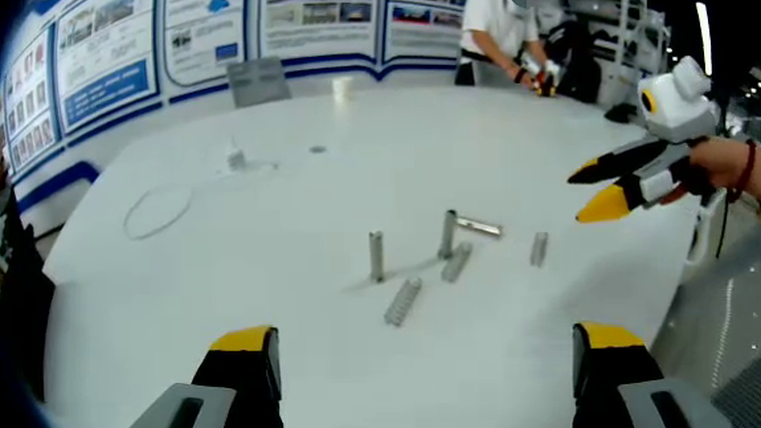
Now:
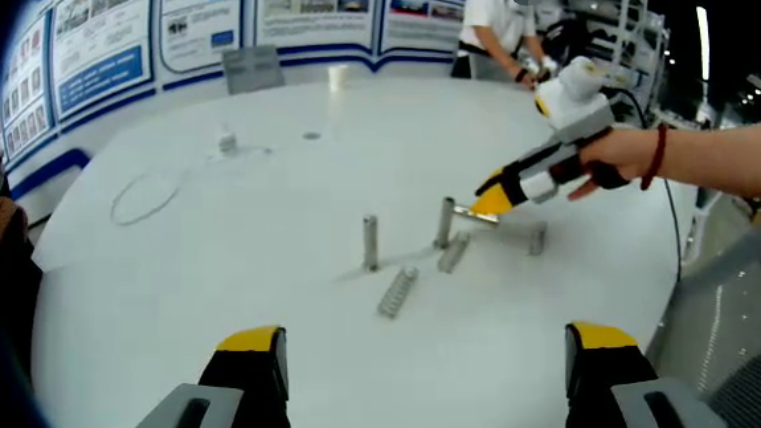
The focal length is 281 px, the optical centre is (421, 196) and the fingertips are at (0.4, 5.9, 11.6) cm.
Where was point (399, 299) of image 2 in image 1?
[404, 308]
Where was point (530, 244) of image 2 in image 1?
[531, 253]
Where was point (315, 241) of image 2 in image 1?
[323, 254]
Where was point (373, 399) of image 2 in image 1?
[379, 402]
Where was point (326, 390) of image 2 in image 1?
[330, 395]
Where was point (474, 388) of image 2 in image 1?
[478, 392]
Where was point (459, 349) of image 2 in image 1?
[463, 354]
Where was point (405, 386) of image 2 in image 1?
[410, 390]
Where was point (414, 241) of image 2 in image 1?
[419, 253]
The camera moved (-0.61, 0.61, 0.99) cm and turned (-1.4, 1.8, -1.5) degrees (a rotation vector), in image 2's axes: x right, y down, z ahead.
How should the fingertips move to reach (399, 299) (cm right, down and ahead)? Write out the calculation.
Same point in image 1: (404, 308)
Lens distortion: small
Corrected for the turn = (404, 308) rotated by (1.4, -1.8, 1.5) degrees = (393, 300)
Disparity in x = 393 - 399 = -6 px, too small to triangulate
Estimated depth ≈ 23.0 cm
Right of the camera ≈ -1.9 cm
Down from the camera ≈ 8.9 cm
From the fingertips = (right, down, depth) - fingertips = (-1.9, 8.9, 23.0) - (0.4, 5.9, 11.6) = (-2.3, 3.0, 11.4) cm
Between the fingers? no
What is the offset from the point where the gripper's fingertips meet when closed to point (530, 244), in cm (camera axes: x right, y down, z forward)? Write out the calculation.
Same point in image 1: (531, 253)
Lens distortion: too large to triangulate
Estimated depth ≈ 30.9 cm
Right of the camera ≈ 12.7 cm
Down from the camera ≈ 5.6 cm
From the fingertips = (right, down, depth) - fingertips = (12.7, 5.6, 30.9) - (0.4, 5.9, 11.6) = (12.3, -0.3, 19.3) cm
Between the fingers? no
